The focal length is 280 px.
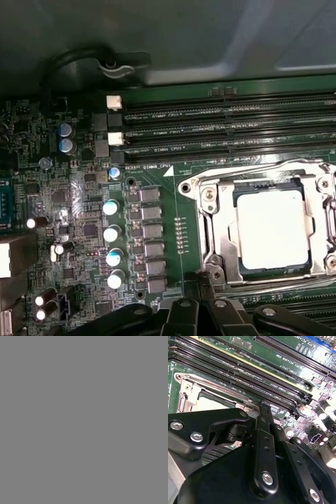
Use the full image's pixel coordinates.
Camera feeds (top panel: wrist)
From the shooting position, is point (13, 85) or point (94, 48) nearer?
point (94, 48)

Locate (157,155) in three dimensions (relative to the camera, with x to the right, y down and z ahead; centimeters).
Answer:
(-0.6, -0.7, 16.6)

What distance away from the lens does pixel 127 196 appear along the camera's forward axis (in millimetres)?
165

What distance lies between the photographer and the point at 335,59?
0.510ft

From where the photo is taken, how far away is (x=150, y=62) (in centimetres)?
15.1

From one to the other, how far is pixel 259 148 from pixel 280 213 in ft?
0.133

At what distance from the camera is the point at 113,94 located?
16.9cm

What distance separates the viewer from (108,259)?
15.4 centimetres

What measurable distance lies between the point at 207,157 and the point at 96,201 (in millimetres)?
71

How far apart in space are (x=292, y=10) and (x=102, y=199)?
133 millimetres

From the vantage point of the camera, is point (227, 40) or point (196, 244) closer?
point (227, 40)

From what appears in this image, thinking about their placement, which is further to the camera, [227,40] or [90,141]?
[90,141]

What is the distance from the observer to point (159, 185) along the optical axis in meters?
0.165

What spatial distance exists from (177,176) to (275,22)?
92 millimetres

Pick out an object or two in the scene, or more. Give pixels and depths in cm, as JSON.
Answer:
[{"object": "thin metal locking lever", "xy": [260, 170], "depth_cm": 16.4}, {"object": "cpu cover", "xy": [216, 227], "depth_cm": 15.8}]

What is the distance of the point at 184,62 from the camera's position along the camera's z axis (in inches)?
6.03

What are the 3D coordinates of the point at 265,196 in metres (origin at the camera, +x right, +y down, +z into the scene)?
(0.056, 0.016, 0.157)

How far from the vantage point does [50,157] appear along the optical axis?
0.167m
